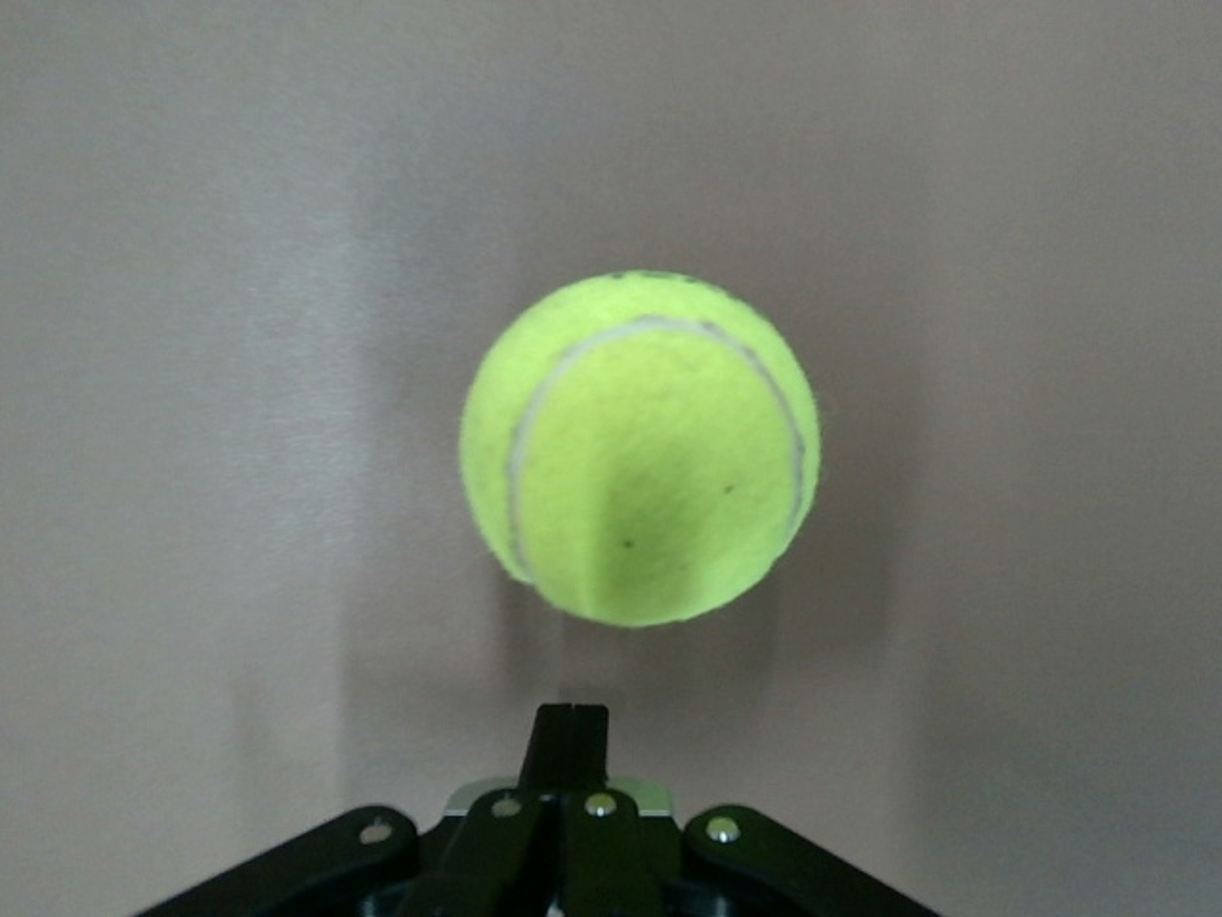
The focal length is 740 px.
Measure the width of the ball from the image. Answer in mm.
63mm
